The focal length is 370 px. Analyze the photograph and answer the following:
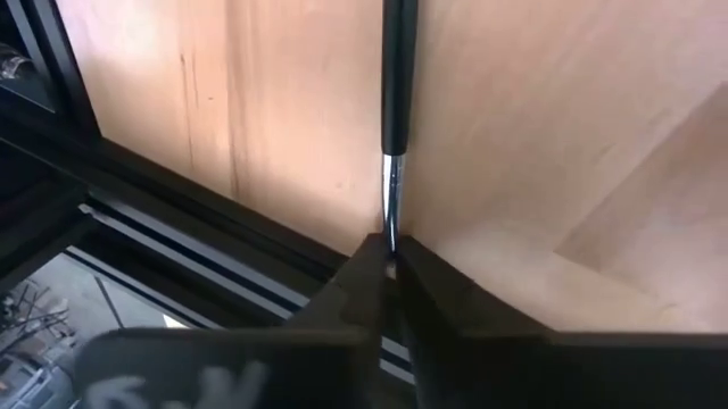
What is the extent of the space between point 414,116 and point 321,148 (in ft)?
0.083

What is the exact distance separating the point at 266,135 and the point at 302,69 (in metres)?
0.022

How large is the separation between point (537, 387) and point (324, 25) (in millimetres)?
67

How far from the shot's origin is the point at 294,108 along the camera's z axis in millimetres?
85

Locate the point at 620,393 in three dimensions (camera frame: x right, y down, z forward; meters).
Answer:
(0.026, 0.019, 0.037)

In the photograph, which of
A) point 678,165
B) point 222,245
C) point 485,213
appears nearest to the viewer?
point 678,165

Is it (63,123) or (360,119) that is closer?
(360,119)

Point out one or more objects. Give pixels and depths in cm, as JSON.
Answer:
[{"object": "dark-handled brush", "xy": [393, 103], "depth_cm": 7.3}]

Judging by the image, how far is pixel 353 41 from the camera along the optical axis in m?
0.070

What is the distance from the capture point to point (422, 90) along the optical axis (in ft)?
0.233

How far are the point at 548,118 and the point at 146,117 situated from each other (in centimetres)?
10.6

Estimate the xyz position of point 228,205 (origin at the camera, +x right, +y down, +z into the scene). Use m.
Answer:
(-0.042, 0.000, 0.116)

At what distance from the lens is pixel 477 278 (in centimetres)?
9.7

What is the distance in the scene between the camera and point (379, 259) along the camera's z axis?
0.087 meters

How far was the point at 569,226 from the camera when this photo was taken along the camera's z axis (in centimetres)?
7.7

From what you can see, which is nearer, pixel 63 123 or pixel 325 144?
pixel 325 144

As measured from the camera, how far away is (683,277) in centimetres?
7.4

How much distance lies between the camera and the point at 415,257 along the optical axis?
0.088m
